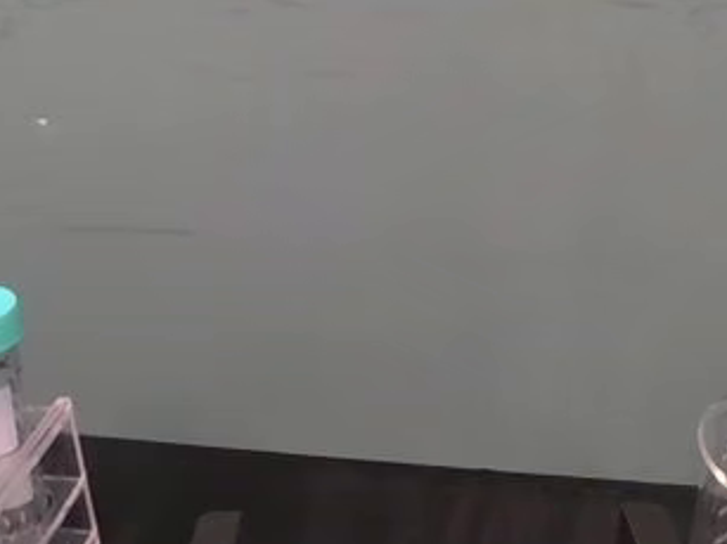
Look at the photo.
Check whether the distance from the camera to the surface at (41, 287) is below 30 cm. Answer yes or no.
No.
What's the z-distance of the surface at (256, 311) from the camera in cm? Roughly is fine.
Around 74 cm.
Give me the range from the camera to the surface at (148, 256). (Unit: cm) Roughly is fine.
Around 73 cm.
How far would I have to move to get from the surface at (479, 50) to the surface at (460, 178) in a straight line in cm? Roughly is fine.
Around 9 cm.
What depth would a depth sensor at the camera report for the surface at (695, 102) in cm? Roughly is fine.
Around 61 cm.
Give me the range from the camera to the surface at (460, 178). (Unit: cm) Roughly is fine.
Around 66 cm.
